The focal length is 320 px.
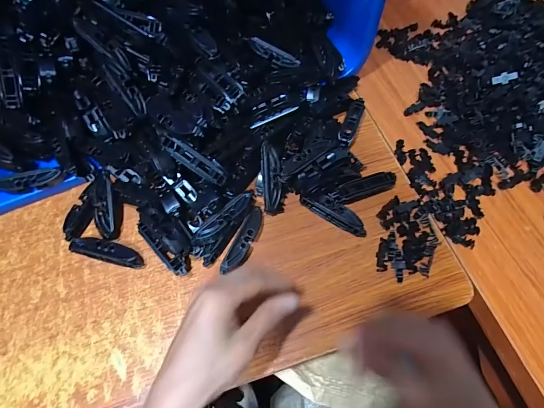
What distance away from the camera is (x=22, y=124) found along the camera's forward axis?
35.7 centimetres

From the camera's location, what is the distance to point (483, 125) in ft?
1.341

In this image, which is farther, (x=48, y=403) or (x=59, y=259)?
(x=59, y=259)

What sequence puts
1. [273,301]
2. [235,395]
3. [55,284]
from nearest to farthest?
[273,301], [55,284], [235,395]

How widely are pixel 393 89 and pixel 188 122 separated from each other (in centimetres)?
30.5

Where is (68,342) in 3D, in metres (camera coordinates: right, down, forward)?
(-0.198, 0.135, 0.309)

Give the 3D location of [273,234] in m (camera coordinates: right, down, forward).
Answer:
(0.002, 0.035, 0.359)

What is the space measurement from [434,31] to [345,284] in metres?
0.439

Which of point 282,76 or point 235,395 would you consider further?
point 235,395

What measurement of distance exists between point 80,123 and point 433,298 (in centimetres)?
42.7

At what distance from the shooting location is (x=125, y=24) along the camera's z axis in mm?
339

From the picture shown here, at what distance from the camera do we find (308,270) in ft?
1.109

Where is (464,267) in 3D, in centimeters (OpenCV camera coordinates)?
(20.6, 6.8, 34.0)

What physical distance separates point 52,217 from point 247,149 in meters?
0.242

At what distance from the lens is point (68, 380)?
29.3cm

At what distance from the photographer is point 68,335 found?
0.312 m

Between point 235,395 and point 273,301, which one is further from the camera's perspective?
point 235,395

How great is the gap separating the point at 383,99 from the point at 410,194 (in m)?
0.156

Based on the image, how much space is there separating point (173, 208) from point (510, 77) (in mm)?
442

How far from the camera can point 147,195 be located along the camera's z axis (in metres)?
0.332

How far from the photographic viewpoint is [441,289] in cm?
32.7

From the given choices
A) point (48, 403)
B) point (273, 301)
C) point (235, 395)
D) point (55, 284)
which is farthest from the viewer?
point (235, 395)

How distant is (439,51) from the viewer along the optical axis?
0.483 metres
